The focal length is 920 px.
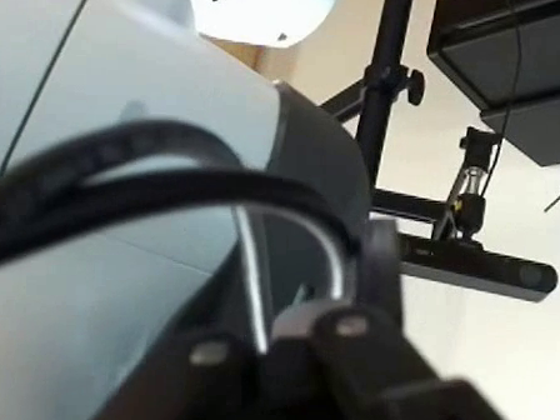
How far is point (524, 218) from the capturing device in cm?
188.0

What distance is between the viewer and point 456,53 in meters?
1.62

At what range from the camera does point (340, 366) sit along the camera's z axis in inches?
4.51

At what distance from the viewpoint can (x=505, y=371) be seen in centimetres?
173.5

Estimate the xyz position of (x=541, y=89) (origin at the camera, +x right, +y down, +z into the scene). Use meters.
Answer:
(0.480, -0.222, 1.631)

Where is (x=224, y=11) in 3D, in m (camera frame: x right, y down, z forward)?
(-0.038, -0.141, 0.658)

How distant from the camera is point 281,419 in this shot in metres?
0.12

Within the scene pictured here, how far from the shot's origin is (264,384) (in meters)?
0.12

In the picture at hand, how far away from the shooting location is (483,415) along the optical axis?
9.5 centimetres

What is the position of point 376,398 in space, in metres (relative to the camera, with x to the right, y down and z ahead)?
(0.011, 0.021, 0.102)

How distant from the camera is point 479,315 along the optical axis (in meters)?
1.85

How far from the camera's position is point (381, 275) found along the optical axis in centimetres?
13.9
